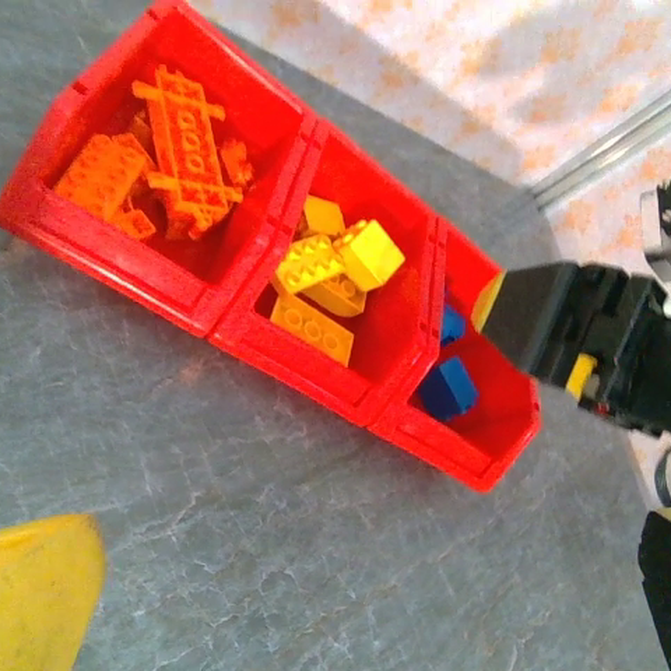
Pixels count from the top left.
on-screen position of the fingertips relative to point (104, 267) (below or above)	below
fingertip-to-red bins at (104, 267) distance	24.3 cm
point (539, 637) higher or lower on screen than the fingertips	lower
